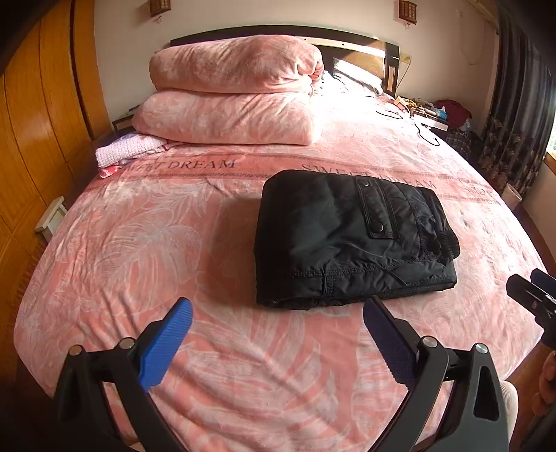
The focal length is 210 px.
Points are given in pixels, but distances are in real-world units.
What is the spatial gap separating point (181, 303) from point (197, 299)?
201 mm

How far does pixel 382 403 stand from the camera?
0.596ft

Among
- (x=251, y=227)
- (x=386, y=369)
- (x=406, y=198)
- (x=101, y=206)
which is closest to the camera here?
(x=386, y=369)

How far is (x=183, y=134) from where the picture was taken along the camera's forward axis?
0.57 m

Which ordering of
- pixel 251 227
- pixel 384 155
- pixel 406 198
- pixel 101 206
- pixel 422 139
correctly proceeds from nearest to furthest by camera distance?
pixel 406 198 < pixel 251 227 < pixel 101 206 < pixel 384 155 < pixel 422 139

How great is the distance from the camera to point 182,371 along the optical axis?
213 millimetres

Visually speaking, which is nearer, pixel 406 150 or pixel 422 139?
pixel 406 150

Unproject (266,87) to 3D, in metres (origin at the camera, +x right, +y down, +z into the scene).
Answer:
(-0.032, -0.427, 0.503)

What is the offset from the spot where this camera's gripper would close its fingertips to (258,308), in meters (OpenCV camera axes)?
(-0.026, 0.064, 0.149)

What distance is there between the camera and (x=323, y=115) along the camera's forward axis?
33.10 inches

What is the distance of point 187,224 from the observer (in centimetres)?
38.5

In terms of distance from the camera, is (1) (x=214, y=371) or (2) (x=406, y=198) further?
(2) (x=406, y=198)

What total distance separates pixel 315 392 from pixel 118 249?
41.3 centimetres

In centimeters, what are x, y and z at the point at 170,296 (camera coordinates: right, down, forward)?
(-16.0, 9.0, 28.3)

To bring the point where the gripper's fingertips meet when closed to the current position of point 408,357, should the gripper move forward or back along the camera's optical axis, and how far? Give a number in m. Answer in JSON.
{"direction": "back", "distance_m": 0.068}

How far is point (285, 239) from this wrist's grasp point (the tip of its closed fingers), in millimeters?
136

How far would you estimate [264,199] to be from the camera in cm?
33.5

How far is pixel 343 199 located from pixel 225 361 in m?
0.28

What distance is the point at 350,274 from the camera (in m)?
0.24

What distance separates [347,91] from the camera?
3.829 feet

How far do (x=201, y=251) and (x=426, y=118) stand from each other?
1.94m

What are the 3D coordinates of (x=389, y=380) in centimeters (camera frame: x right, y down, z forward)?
(14.7, 18.9, 20.4)

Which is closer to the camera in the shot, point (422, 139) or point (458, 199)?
point (458, 199)

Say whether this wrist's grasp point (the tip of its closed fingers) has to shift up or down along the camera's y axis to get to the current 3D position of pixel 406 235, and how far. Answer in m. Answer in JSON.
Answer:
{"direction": "up", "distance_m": 0.035}

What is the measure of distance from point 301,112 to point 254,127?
0.14 m

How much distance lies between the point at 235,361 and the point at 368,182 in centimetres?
32.9

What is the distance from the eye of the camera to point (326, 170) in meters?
0.51
